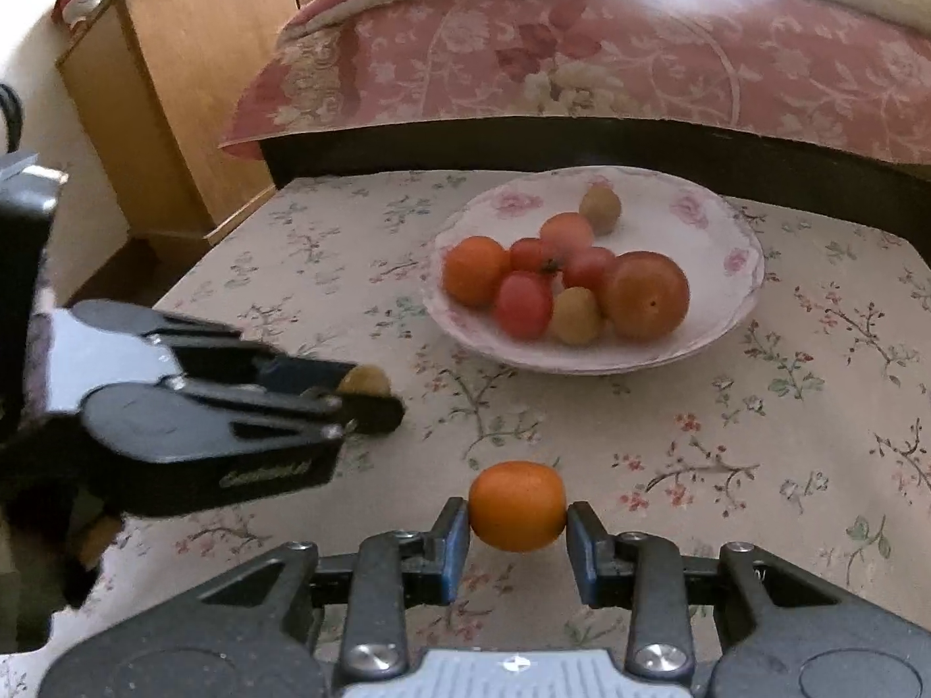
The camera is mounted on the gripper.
The distance from the wooden cabinet seen at (182, 93) to the orange fruit seen at (518, 506) is 0.884 m.
The breadth of the orange fruit is about 0.029 m.
Comparing how far the wooden cabinet and the orange fruit are from the camera, the farther is the wooden cabinet.
In the comparison between the pink floral quilt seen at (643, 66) and the rose-patterned china bowl, the closer to the camera is the rose-patterned china bowl.
